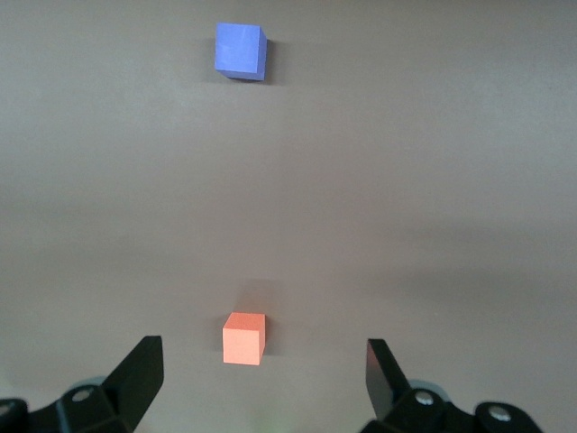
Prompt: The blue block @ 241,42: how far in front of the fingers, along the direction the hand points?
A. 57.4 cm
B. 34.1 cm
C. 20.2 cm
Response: B

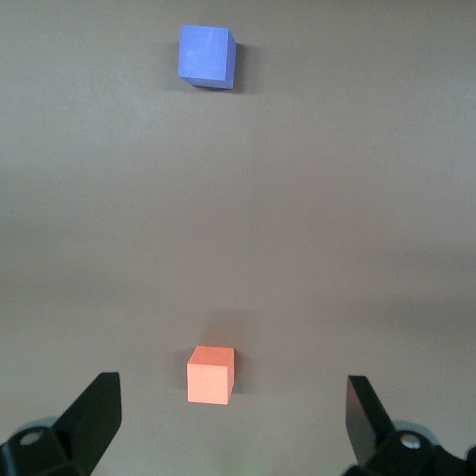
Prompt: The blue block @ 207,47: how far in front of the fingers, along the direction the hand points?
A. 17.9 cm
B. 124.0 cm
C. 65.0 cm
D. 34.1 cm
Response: D

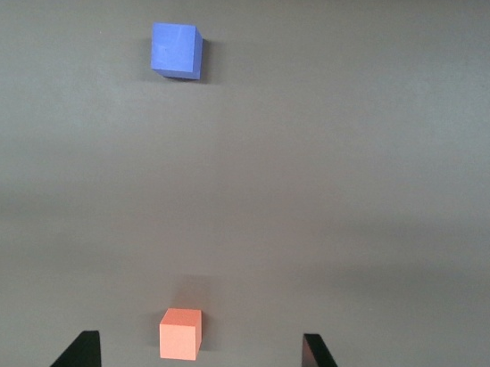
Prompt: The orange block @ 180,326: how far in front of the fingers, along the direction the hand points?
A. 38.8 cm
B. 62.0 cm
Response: A

